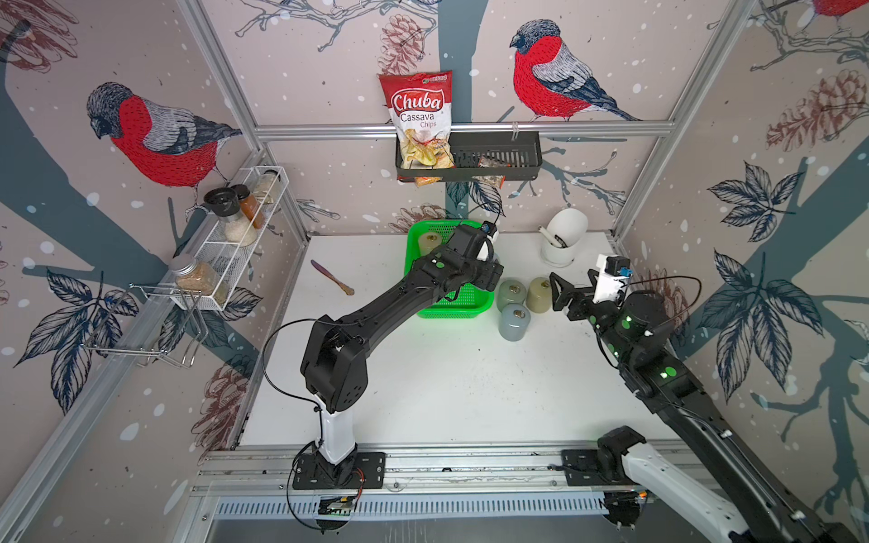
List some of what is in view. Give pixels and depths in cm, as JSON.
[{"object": "white spoon in holder", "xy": [555, 242], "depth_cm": 106.5}, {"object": "white utensil holder cup", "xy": [571, 224], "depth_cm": 107.7}, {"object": "small snack packet", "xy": [487, 162], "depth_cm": 92.5}, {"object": "Chuba cassava chips bag", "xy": [422, 128], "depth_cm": 85.1}, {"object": "purple gold butter knife", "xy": [320, 268], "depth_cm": 113.0}]
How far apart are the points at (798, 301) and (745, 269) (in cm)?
12.2
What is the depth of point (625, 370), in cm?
53.0
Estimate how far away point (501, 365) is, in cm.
90.8
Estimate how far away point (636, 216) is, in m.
1.169
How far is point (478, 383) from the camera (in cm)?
87.6
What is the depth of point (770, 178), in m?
0.686
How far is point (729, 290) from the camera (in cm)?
78.9
